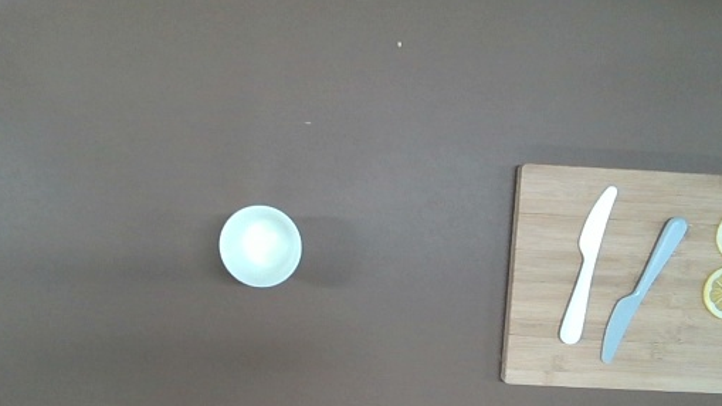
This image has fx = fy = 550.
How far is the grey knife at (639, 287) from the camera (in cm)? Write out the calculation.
Physical size ≈ 17.1 cm
Edge pixels: (600, 356), (680, 217)
Apparent size = √((680 − 600)² + (356 − 217)²) = 160 px
Depth = focal length × physical size ÷ apparent size = 550 × 17.1 ÷ 160 = 58.8 cm
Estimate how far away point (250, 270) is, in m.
0.558
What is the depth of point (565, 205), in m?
0.580
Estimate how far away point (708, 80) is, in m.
0.583
